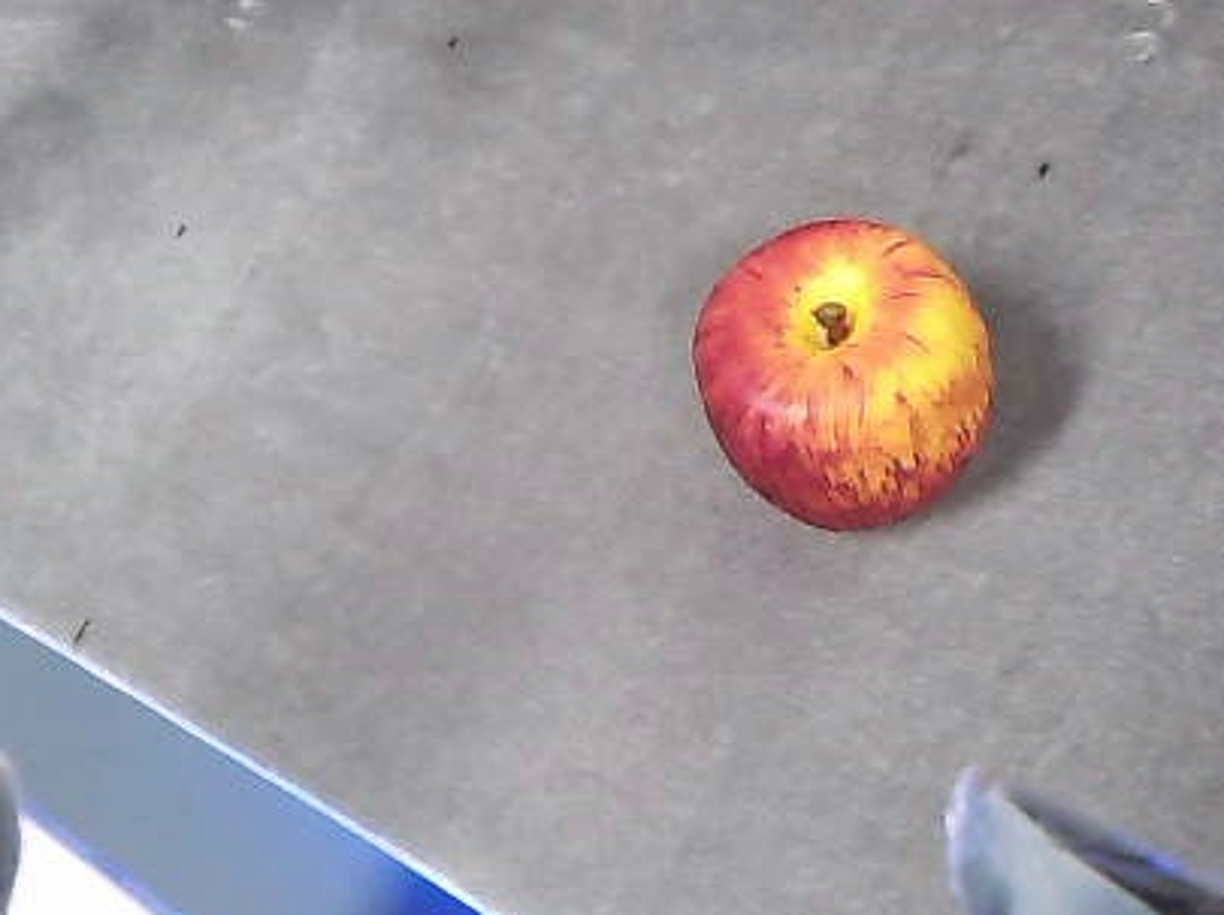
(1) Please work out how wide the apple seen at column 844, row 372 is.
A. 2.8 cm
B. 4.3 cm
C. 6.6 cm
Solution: C
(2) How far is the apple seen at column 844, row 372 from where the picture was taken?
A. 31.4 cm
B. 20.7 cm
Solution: A
